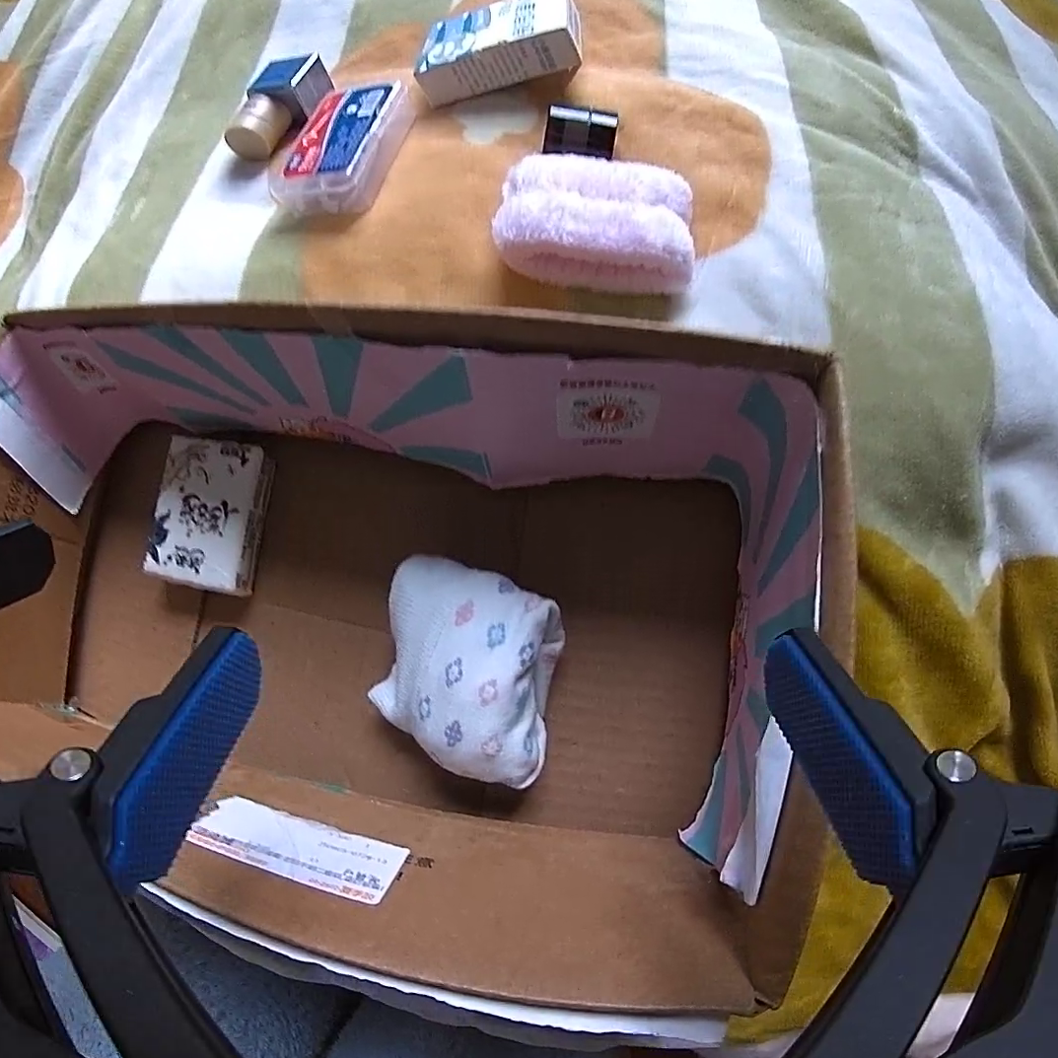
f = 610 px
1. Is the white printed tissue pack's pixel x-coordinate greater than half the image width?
No
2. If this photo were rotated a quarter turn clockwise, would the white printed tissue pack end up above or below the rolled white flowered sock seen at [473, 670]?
Above
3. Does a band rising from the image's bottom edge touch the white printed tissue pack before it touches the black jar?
Yes
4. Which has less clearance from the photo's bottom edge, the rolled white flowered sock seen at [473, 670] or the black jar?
The rolled white flowered sock
